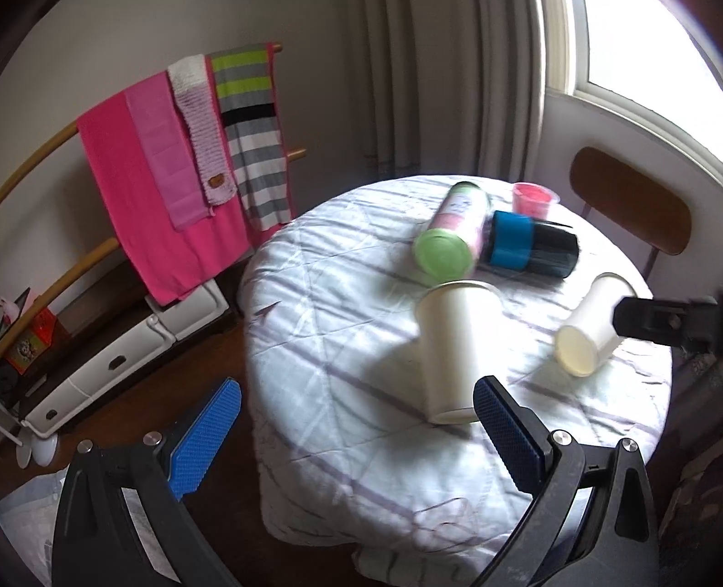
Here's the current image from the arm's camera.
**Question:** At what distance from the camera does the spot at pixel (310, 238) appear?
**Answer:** 370 millimeters

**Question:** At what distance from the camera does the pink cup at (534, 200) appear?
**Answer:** 296 millimeters

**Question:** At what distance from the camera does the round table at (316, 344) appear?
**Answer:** 248 millimeters

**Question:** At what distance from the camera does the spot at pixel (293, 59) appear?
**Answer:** 947 millimeters

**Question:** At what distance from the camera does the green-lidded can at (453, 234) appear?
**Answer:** 256 millimeters

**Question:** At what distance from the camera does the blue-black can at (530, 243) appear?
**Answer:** 265 millimeters

